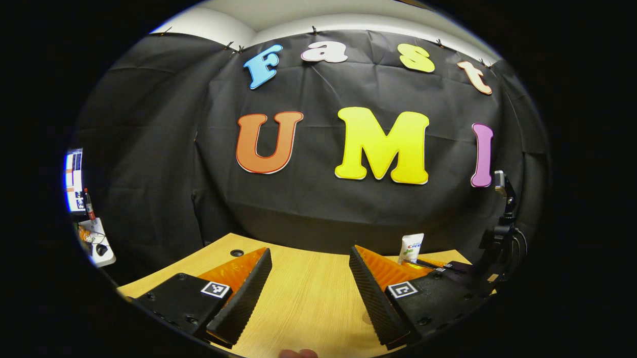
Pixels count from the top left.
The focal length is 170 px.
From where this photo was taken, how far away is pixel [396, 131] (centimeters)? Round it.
Roughly 53 cm from the viewpoint.
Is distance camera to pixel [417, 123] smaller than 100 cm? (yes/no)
Yes.
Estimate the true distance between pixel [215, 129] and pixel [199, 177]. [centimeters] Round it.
The distance is about 29 cm.
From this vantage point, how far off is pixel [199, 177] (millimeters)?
The camera is 664 mm from pixel [199, 177].
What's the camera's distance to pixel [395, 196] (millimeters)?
Its depth is about 539 mm.
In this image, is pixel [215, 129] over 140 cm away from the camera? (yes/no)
No.
